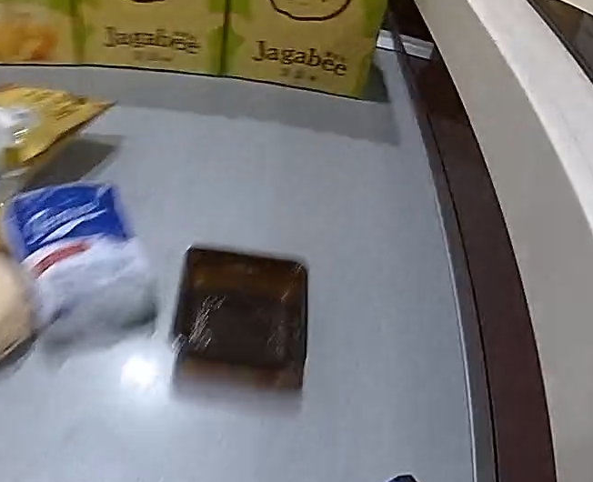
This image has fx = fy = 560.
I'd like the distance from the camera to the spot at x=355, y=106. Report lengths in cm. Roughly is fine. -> About 40 cm
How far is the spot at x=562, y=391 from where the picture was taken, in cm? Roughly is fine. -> About 16 cm
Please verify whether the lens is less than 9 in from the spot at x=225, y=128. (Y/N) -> N
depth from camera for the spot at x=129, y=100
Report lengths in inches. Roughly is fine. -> About 14 in
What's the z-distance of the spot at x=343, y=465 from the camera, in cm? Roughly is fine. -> About 22 cm
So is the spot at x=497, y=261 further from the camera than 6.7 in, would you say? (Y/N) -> Y
